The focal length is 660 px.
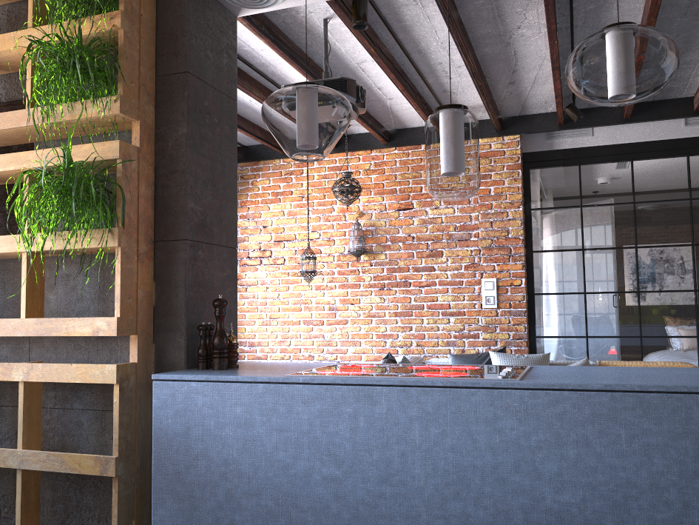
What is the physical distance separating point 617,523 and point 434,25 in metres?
2.96

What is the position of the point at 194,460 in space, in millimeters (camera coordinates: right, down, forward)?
(-531, 675, 2241)

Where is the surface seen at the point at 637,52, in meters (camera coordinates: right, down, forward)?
(0.91, -0.66, 2.08)

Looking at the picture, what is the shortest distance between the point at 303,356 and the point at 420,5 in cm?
360

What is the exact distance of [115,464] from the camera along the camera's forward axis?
2.34 meters

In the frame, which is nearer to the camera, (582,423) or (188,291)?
(582,423)

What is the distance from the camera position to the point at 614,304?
5564 millimetres

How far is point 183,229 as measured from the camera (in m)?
2.56

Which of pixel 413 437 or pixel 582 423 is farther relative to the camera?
pixel 413 437

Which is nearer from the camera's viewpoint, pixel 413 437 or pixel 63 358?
pixel 413 437

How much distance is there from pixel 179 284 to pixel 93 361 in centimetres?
50

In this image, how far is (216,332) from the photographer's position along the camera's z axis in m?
2.47

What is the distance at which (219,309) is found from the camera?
248cm

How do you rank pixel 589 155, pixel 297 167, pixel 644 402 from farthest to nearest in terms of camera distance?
pixel 297 167 > pixel 589 155 > pixel 644 402

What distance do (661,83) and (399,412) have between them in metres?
1.37

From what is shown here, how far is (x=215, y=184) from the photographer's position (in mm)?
2774

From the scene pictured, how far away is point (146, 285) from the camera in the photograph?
2.54 metres

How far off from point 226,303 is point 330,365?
47cm

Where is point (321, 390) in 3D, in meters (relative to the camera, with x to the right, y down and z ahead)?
(-0.09, 0.41, 2.11)

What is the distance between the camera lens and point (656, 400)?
1.79 m

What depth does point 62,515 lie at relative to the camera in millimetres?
2658

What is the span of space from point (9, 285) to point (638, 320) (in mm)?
4727

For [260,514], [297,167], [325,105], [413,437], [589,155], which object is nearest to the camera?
[413,437]
